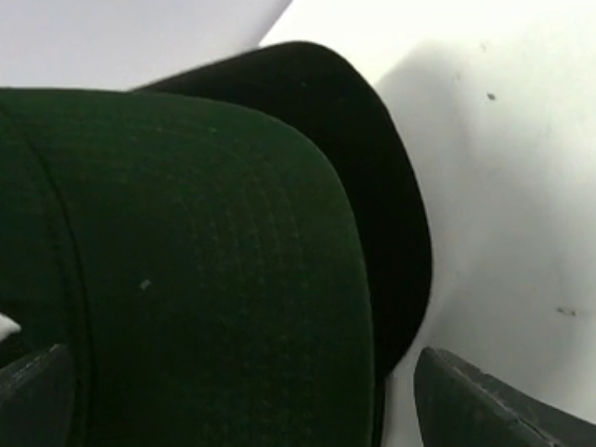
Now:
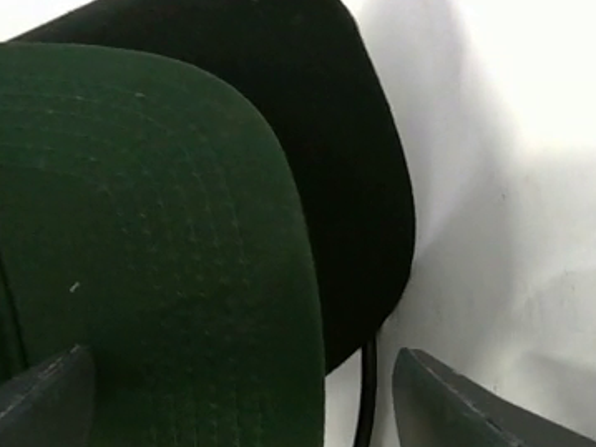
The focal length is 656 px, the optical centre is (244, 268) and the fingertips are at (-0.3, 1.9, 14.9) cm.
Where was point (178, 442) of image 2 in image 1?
[229, 442]
